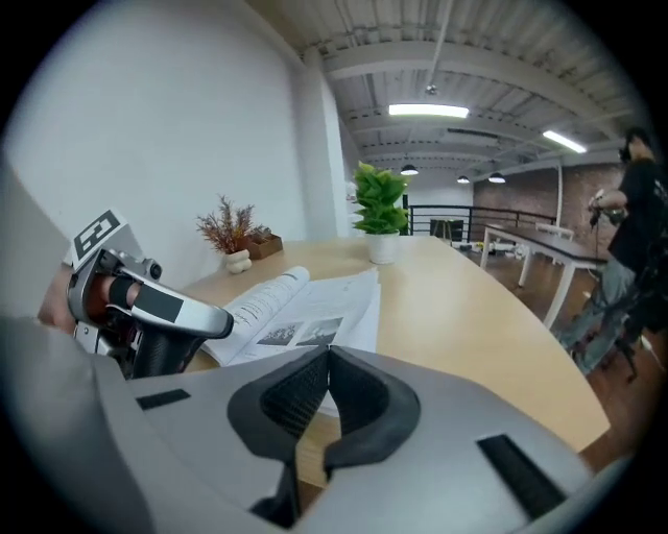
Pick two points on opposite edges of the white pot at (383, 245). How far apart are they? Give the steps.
Actual span: about 8.9 cm
Opposite edges: (368, 249), (397, 247)
Apparent span = sqrt((397 - 368)^2 + (249 - 247)^2) = 29 px
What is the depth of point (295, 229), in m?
1.315
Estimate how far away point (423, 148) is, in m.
3.745
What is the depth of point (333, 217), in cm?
149.3
